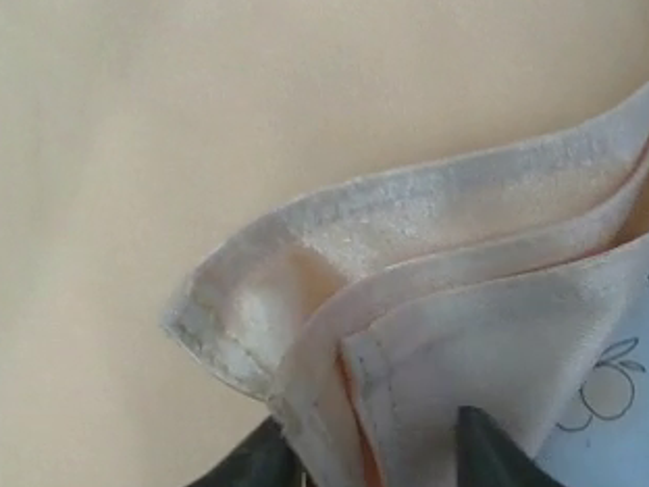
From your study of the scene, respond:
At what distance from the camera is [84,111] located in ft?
0.628

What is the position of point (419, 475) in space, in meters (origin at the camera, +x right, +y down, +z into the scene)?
(0.018, 0.043, 0.149)

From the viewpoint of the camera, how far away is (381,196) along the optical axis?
148mm

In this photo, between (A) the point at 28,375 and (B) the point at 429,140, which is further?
(A) the point at 28,375

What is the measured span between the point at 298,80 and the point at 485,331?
64 millimetres

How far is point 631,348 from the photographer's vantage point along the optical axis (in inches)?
5.66

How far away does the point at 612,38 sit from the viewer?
145mm

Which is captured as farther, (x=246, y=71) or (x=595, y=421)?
(x=246, y=71)

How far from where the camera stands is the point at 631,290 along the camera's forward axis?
14.0 cm

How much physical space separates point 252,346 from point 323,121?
47 millimetres

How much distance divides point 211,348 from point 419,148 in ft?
0.182

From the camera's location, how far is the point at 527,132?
15.2cm

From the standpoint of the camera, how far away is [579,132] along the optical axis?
138 millimetres

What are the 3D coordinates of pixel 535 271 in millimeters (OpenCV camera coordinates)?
(36, 5, 139)

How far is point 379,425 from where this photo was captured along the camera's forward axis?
5.76 inches

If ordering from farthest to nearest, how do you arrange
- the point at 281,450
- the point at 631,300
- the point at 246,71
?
the point at 246,71, the point at 631,300, the point at 281,450

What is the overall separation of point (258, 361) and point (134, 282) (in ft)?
0.155

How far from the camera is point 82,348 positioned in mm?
195

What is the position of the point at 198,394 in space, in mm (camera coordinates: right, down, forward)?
(-28, 34, 181)

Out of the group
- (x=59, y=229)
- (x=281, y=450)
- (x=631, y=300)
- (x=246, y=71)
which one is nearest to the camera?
(x=281, y=450)

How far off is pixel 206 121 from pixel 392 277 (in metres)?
0.059

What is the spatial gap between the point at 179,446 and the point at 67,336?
0.039 meters
